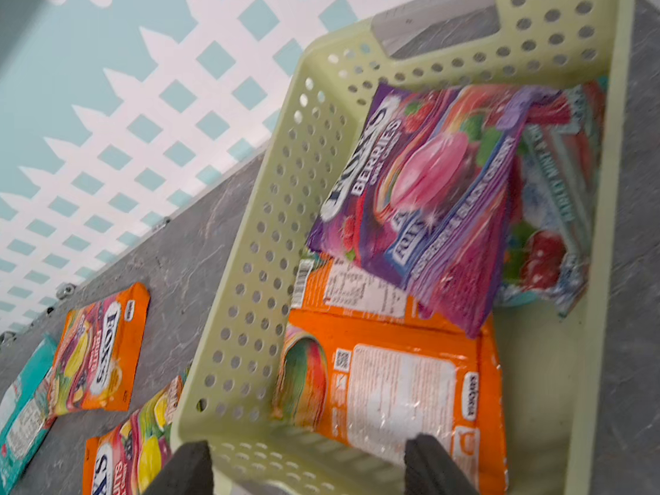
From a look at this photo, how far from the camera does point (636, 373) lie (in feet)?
0.652

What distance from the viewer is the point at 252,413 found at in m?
0.283

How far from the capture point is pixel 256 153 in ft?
1.645

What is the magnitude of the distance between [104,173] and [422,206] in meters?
0.439

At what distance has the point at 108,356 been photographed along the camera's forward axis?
434 millimetres

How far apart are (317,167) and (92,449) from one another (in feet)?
1.186

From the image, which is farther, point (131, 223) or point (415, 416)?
point (131, 223)

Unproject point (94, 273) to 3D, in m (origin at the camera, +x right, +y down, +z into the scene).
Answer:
(-0.396, 0.040, 0.636)

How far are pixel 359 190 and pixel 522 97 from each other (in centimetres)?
10.2

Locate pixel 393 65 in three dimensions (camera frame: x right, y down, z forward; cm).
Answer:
(4.8, -13.0, 30.6)

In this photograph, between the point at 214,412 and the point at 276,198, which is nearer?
the point at 214,412

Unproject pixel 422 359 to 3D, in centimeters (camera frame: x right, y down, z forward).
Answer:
(5.2, 5.9, 22.6)

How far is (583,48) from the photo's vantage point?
0.791 ft

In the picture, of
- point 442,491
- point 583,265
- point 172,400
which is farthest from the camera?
point 172,400

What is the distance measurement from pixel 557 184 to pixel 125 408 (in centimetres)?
44.2

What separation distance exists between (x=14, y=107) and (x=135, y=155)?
0.412ft

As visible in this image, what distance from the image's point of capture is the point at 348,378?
24.8 centimetres

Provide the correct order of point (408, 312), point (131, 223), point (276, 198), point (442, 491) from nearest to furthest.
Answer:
point (442, 491), point (408, 312), point (276, 198), point (131, 223)

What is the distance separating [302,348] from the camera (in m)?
0.278

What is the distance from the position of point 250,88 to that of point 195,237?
0.173 meters

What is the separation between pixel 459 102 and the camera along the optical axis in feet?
0.778

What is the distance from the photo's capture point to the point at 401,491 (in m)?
0.226
